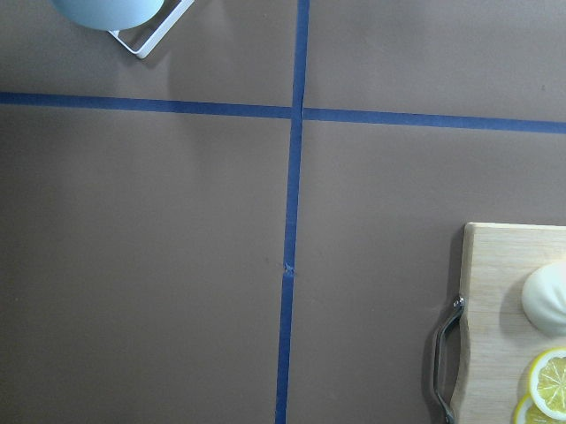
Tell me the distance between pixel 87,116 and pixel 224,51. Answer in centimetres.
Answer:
12.8
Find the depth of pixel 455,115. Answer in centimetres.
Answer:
34.6
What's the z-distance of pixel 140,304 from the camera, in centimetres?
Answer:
35.4
